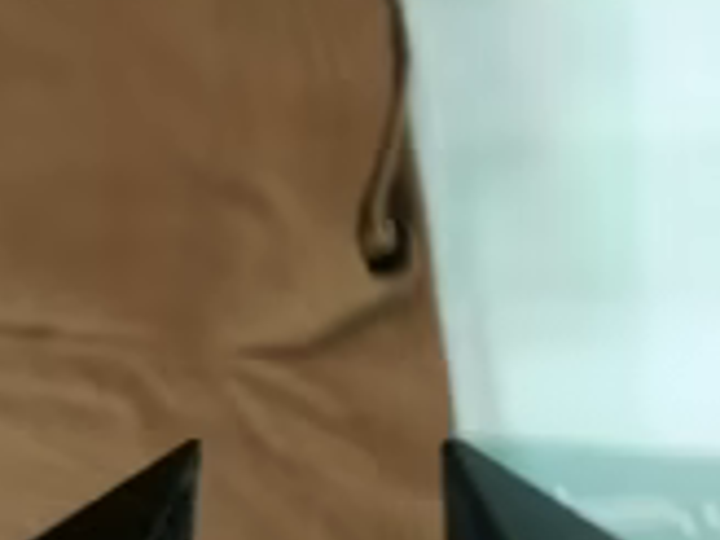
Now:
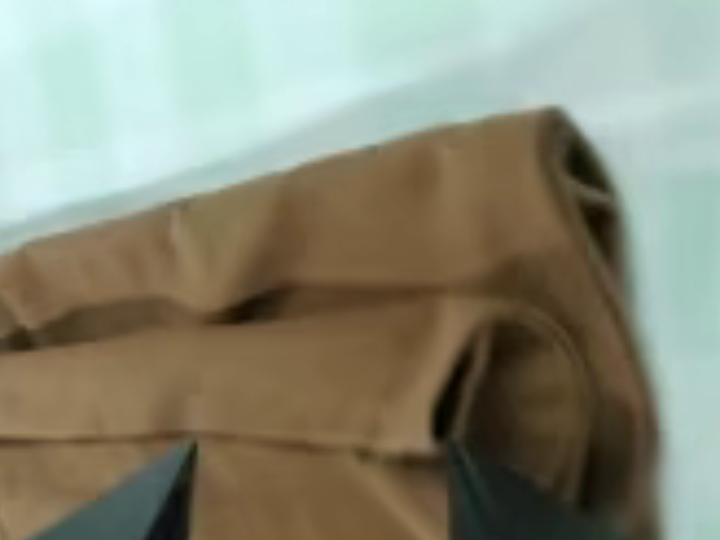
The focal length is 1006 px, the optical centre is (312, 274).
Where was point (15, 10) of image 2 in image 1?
out of view
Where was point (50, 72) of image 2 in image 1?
out of view
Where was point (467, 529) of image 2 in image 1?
on the gripper
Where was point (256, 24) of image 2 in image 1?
out of view
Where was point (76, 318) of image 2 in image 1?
out of view
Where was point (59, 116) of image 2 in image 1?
out of view
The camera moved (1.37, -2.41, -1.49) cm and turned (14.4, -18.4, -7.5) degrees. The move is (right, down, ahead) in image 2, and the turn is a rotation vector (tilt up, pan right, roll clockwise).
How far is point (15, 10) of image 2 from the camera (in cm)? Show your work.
Match in image 1: out of view, so can't triangulate
Depth ≈ 37.2 cm
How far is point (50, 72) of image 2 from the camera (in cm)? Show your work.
Match in image 1: out of view, so can't triangulate
Depth ≈ 36.7 cm
